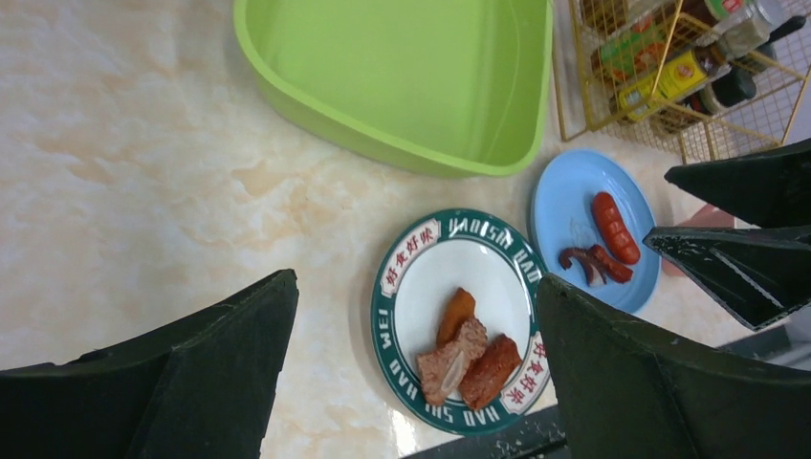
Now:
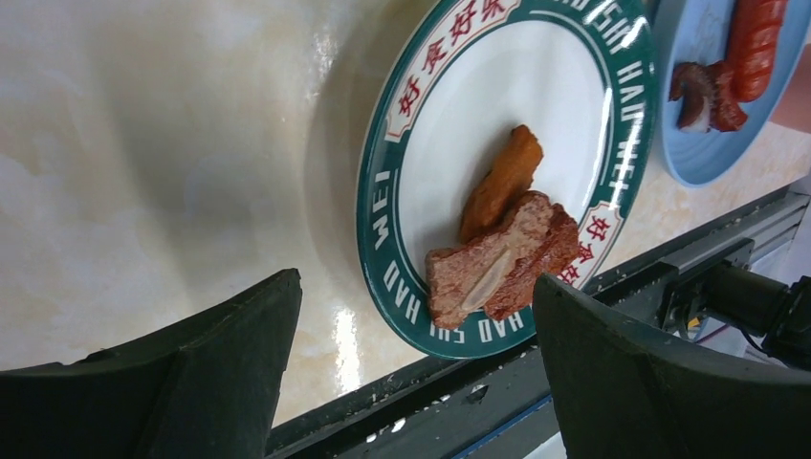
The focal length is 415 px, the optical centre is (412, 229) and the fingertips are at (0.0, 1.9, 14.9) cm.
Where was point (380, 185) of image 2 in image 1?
[382, 316]
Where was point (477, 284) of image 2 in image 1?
[447, 373]
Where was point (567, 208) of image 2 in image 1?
[508, 335]
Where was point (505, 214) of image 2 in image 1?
[456, 332]
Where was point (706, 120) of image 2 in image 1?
[599, 276]
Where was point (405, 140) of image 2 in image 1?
[393, 297]
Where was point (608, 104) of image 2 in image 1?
[516, 274]
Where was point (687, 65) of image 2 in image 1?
[569, 249]
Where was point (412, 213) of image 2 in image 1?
[405, 337]
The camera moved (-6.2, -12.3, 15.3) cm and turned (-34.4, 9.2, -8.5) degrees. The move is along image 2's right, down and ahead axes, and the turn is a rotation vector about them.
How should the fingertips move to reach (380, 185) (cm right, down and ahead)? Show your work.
In image 1: (382, 316)
Lens distortion: small
With the camera's turn undone = (382, 316) rotated by (34.4, -9.2, 8.5) degrees = (314, 44)
Shift in y = 44 - 185 = -141 px
Pixels from centre = 44 - 229 = -185 px
Depth = (focal length * move down - pixels from centre * move ahead) / shift = (415 * (-12.3) - (-185) * 15.3) / (-141) = (-5104.5 - (-2830.5)) / (-141) = -2274 / (-141) = 16.1 cm
Right of the camera = (x - centre x) * depth / focal length = (380 - 412) * 16.1 / 415 = -1.2 cm
Down from the camera = (y - centre y) * depth / focal length = (185 - 229) * 16.1 / 415 = -1.7 cm
Offset = (right, down, depth) - fingertips = (-1.2, -1.7, 16.1) - (0.0, 1.9, 14.9) = (-1.2, -3.6, 1.2) cm
Between the fingers? no
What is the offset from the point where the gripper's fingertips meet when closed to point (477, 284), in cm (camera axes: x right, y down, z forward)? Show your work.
In image 1: (447, 373)
Lens distortion: small
With the camera's turn undone = (447, 373) rotated by (34.4, -9.2, 8.5) degrees = (376, 115)
Shift in y = 115 - 284 = -169 px
Pixels from centre = 115 - 229 = -114 px
Depth = (focal length * move down - pixels from centre * move ahead) / shift = (415 * (-12.3) - (-114) * 15.3) / (-169) = (-5104.5 - (-1744.2)) / (-169) = -3360.3 / (-169) = 19.9 cm
Right of the camera = (x - centre x) * depth / focal length = (477 - 412) * 19.9 / 415 = 3.1 cm
Down from the camera = (y - centre y) * depth / focal length = (284 - 229) * 19.9 / 415 = 2.6 cm
Offset = (right, down, depth) - fingertips = (3.1, 2.6, 19.9) - (0.0, 1.9, 14.9) = (3.1, 0.7, 5.0) cm
Between the fingers? no
